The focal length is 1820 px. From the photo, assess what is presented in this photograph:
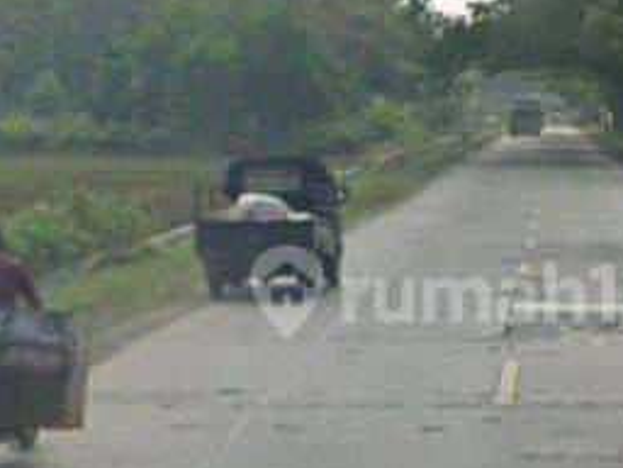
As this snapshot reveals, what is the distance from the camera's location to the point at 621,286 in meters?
25.9

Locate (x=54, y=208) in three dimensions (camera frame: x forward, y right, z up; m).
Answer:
(33.45, -4.60, 0.45)

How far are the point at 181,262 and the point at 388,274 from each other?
3844mm

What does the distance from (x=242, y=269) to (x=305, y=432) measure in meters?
10.4

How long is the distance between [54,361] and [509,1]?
69080 mm

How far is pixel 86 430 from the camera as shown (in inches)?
562

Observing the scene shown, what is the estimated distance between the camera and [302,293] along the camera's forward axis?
24856mm

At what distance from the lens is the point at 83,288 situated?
86.4 ft

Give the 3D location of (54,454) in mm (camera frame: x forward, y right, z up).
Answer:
(13295, -1839, -1587)

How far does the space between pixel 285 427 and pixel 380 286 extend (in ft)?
39.6

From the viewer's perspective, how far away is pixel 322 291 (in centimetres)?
2532

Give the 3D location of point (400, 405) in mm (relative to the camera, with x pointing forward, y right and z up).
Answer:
(15201, 741, -1434)

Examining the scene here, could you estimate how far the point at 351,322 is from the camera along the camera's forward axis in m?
21.6

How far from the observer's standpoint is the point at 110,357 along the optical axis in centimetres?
1885

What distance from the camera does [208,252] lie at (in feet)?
79.5

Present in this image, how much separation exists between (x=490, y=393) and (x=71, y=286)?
12.2 metres

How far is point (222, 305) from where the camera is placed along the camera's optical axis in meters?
23.9

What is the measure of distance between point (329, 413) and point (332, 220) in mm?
11729
